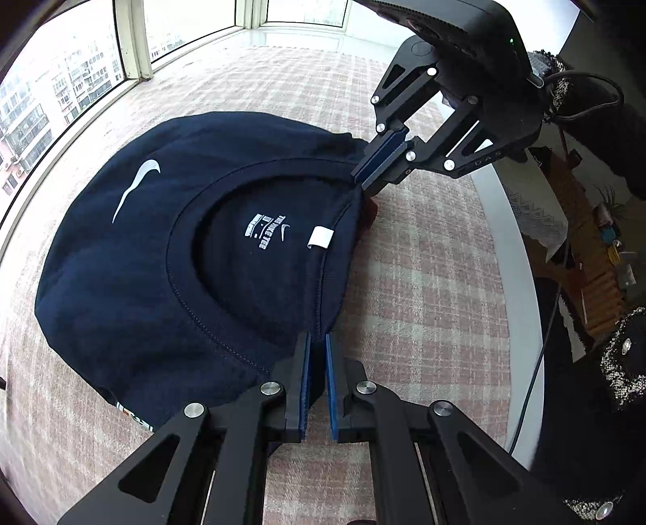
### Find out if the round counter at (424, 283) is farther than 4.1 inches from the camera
yes

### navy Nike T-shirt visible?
yes

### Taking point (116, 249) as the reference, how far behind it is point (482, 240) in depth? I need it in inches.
3.5 inches

